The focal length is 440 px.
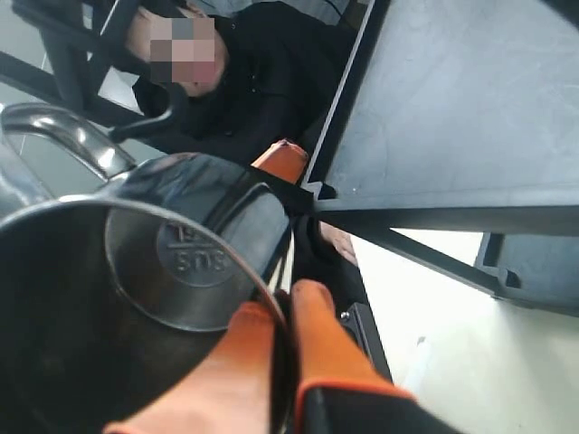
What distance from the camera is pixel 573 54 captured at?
0.162 metres

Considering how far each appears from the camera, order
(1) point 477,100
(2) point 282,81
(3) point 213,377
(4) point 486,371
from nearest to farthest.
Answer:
(3) point 213,377 < (1) point 477,100 < (4) point 486,371 < (2) point 282,81

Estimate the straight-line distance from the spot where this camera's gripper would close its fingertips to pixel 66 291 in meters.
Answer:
0.073

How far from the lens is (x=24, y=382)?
5.05 inches

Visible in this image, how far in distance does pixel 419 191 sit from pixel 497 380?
0.204m

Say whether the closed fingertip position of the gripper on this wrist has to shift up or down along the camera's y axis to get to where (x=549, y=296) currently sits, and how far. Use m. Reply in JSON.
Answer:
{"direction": "down", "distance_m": 0.035}

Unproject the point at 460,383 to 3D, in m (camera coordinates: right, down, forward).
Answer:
(0.136, 0.148, 0.358)

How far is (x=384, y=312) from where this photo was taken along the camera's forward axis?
1.590 feet

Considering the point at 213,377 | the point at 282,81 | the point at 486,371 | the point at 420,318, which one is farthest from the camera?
the point at 282,81

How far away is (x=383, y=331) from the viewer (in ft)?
1.553

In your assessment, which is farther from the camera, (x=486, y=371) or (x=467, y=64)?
(x=486, y=371)

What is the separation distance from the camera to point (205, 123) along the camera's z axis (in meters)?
1.108

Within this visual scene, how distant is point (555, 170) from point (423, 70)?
0.121m

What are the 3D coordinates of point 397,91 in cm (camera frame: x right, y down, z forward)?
(6.5, -6.3, 26.8)

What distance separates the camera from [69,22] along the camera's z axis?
195mm

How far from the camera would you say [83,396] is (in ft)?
0.450

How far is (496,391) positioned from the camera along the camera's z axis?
32.6 cm

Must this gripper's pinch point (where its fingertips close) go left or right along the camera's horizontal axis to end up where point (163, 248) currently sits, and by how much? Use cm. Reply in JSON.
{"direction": "left", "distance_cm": 4.4}

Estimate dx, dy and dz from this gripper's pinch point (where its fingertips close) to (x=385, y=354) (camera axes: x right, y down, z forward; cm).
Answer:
(10.0, 12.8, 33.5)

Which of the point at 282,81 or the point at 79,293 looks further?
the point at 282,81

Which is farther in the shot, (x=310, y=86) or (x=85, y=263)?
(x=310, y=86)

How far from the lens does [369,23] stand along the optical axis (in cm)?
34.2

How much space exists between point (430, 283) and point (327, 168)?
0.198 meters

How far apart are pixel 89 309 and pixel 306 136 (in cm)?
105.1

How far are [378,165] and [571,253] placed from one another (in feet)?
0.539

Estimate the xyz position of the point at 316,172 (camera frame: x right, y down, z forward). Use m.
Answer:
(0.019, -0.017, 0.309)

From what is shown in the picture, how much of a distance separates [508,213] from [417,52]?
5.93 inches
